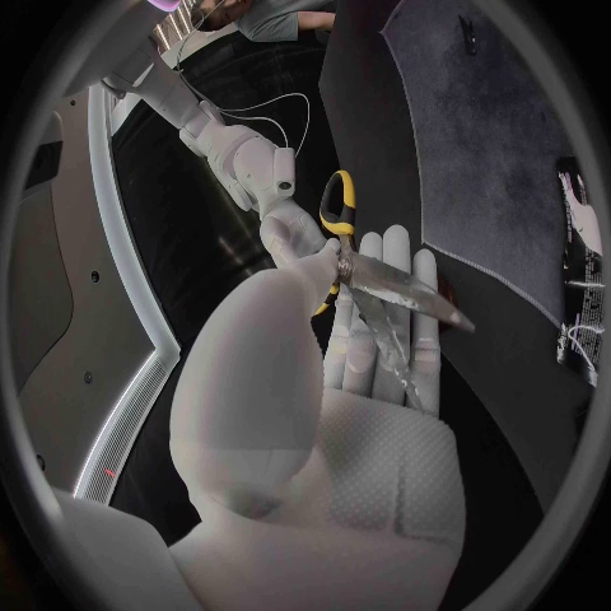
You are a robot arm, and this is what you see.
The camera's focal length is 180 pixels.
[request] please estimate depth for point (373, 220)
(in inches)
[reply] 17.6
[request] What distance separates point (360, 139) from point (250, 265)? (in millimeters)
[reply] 1166
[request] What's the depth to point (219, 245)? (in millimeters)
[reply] 1236
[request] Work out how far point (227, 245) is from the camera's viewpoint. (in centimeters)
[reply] 124.9
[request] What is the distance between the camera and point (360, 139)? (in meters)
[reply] 0.343
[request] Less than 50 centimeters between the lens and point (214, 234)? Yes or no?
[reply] no
